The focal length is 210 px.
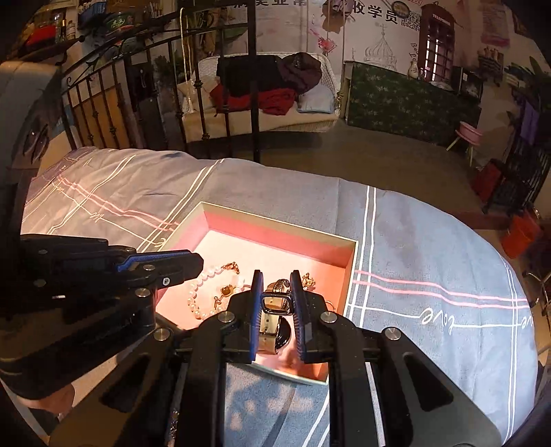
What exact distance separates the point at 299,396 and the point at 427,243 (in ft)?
0.879

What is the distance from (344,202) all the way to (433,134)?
2549mm

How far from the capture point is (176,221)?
1.025 feet

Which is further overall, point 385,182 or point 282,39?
point 282,39

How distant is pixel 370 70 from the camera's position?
157.7 cm

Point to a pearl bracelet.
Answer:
(193, 294)

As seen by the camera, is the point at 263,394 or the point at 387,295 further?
the point at 387,295

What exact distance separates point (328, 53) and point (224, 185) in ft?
7.996

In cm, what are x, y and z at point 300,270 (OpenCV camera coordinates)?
(3.0, 5.8, 24.5)

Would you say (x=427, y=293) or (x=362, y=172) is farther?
(x=362, y=172)

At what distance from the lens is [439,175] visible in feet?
4.631

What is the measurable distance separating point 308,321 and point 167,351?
55mm

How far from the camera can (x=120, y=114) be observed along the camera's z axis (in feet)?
2.522

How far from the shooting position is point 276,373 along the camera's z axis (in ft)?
0.432

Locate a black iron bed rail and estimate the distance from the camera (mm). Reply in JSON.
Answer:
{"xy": [165, 103], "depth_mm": 1753}

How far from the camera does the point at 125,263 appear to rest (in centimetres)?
9.9

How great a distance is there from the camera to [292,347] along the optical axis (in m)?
0.182

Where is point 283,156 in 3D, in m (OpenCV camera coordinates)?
(0.061, -0.486, 1.526)

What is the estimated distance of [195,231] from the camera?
0.264m
